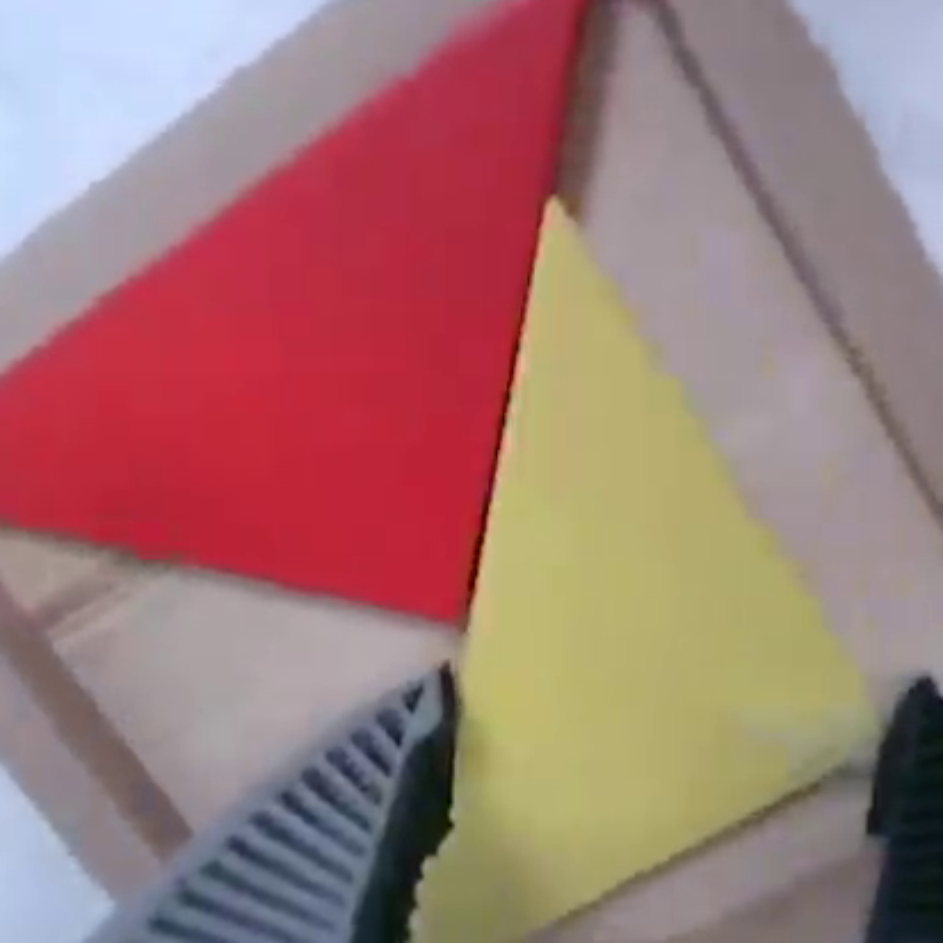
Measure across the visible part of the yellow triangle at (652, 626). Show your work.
Physical span ≈ 4.4 cm
Edges: (475, 594), (854, 664)
Span in the image = √((854 - 475)² + (664 - 594)²) = 385 px
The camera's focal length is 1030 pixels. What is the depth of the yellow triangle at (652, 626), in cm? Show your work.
Distance = focal length × physical span / span in the image = 1030 × 4.4 / 385 = 11.8 cm
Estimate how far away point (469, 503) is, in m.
0.113
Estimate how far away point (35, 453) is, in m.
0.115
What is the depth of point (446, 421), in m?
0.111
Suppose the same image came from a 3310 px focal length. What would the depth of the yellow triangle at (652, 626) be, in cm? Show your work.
Distance = focal length × physical span / span in the image = 3310 × 4.4 / 385 = 37.8 cm
